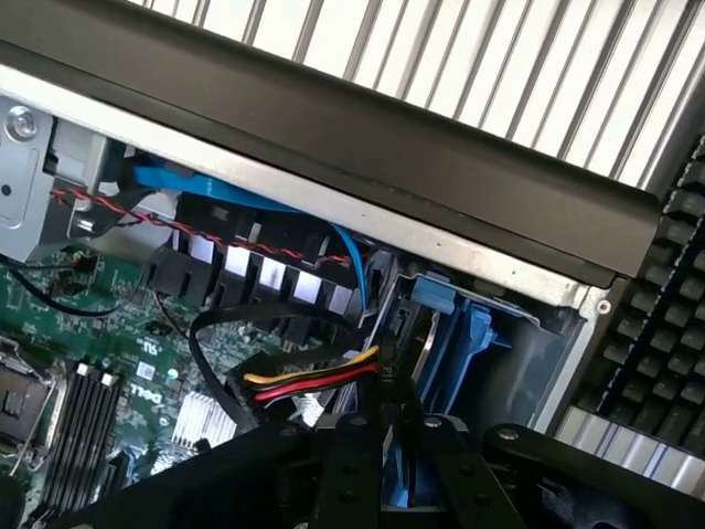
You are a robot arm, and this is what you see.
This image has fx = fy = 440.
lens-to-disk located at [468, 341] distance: 20.1 cm.
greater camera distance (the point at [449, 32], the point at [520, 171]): The point at [449, 32].
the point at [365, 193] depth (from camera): 15.3 cm.
